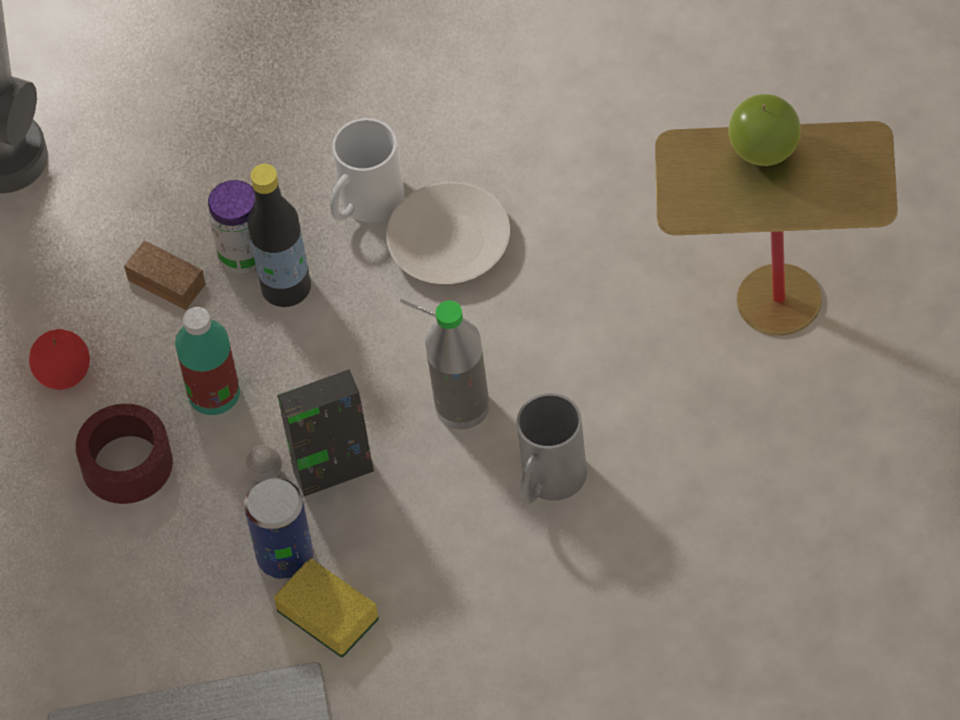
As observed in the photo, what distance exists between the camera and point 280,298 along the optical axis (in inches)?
202.23

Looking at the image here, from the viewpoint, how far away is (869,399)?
5.02 metres

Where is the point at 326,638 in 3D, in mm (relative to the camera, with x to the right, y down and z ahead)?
(-172, 312, 4877)

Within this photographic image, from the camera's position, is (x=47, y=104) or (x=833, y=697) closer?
(x=833, y=697)

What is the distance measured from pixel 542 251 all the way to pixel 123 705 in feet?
2.50

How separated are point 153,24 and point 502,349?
2.166 feet

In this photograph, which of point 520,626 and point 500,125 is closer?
point 520,626

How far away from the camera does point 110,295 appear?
5180 millimetres

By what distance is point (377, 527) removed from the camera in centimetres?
497.9

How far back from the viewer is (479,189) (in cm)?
519.3

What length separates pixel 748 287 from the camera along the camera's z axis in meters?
5.11

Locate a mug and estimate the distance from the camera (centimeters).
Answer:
(366,171), 511.9 centimeters

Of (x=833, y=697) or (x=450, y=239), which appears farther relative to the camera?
(x=450, y=239)

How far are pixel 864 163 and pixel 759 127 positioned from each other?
136 mm

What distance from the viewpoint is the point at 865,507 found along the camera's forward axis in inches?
194.72

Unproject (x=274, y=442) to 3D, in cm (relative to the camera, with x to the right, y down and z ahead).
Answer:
(-23.8, 9.6, 505.1)

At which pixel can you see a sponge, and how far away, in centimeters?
(326, 607), 488.8 centimeters

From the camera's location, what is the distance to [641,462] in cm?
500.0
